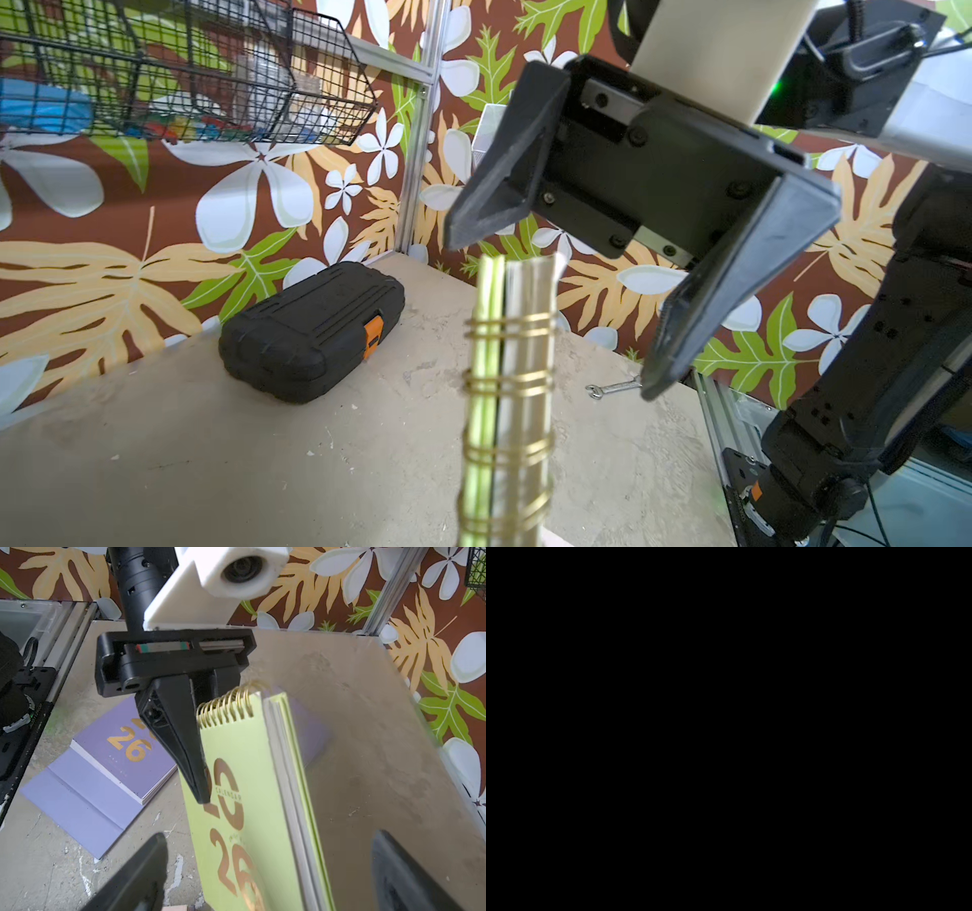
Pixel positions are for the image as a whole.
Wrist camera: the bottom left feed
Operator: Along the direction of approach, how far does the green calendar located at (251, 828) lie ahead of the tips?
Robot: 2.6 cm forward.
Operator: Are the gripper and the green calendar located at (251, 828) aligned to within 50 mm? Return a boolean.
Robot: true
